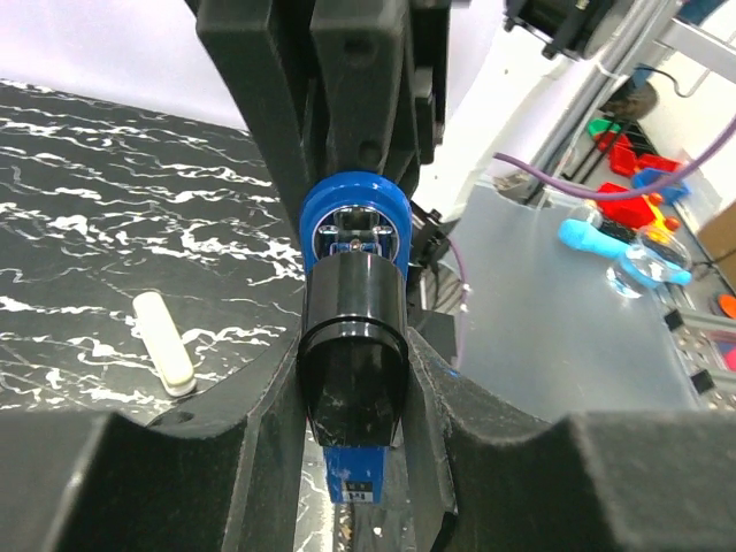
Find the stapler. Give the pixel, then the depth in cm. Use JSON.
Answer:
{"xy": [350, 190], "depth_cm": 14.1}

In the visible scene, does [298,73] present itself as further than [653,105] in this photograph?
No

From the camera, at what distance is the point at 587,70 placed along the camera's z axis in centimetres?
66.2

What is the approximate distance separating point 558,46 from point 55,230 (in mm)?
577

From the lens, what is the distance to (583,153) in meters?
2.08

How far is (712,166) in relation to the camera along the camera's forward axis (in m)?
2.33

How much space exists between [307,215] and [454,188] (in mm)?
355

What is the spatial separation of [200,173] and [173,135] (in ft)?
0.31

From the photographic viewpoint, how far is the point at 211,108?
0.73 metres

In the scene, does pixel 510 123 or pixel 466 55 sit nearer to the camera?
pixel 510 123

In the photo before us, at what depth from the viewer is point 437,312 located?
24.08 inches

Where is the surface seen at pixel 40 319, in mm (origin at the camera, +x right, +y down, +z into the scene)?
(-336, 42, 470)

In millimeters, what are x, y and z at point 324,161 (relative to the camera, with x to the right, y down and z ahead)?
(-12, -42, 162)

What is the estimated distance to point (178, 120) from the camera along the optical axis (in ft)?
2.35

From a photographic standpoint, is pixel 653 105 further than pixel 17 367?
Yes

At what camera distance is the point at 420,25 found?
0.14m

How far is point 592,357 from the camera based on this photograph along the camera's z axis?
0.63 m

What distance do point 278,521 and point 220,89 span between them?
2.520 ft
